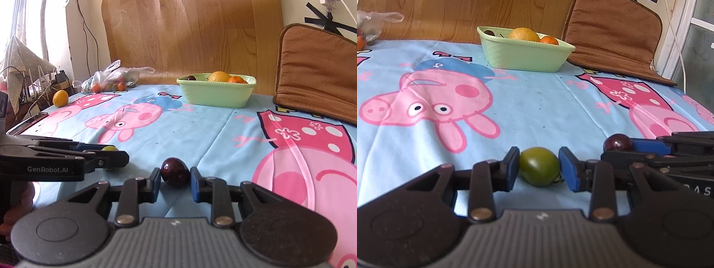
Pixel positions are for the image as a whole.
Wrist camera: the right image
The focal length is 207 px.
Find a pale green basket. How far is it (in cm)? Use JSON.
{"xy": [520, 57], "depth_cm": 33.8}
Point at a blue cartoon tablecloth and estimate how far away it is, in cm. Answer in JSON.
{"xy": [537, 102], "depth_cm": 26.4}
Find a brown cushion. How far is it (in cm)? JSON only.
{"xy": [612, 35], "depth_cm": 59.7}
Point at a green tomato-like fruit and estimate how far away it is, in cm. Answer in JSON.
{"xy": [539, 170], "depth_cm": 13.7}
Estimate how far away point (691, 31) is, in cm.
58.2
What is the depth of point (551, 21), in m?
0.556
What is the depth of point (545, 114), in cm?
23.9
